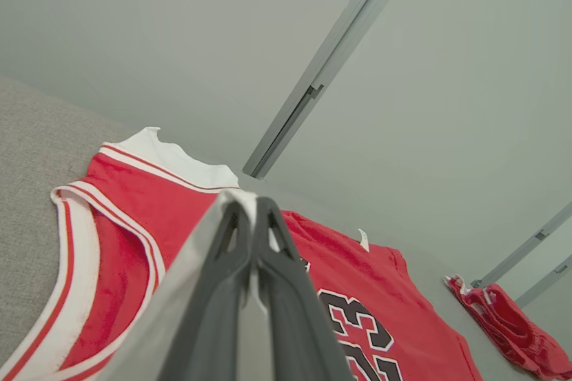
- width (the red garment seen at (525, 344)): 59 mm
